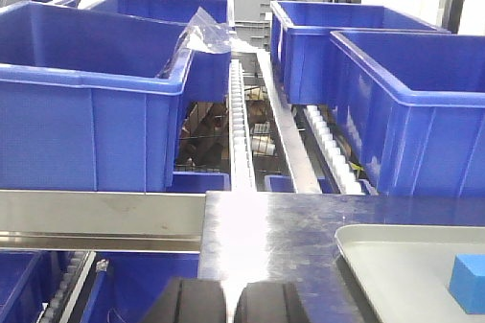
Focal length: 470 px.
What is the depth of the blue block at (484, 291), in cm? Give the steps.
True size ≈ 4.8 cm
Opposite edges: (484, 254), (484, 313)
Apparent size = 313 - 254 = 59 px
Distance from the camera = focal length · true size / apparent size = 470 · 4.8 / 59 = 38.2 cm
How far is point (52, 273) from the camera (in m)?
1.310
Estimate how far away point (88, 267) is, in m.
1.467
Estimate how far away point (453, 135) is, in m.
0.606
